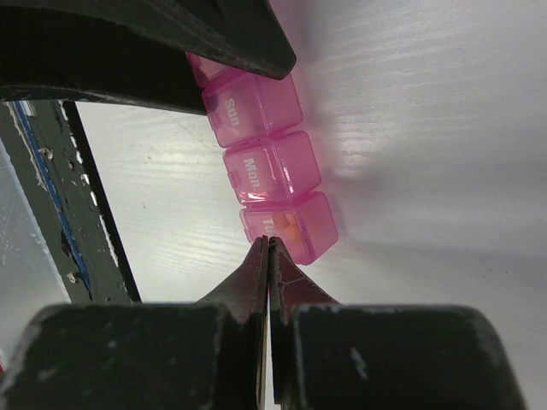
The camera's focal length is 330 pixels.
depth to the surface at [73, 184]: 271 millimetres
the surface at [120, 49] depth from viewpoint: 125 millimetres
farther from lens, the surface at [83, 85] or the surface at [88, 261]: the surface at [88, 261]
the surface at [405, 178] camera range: 135 millimetres
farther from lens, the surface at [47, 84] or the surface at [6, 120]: the surface at [6, 120]
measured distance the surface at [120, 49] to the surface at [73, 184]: 185 millimetres
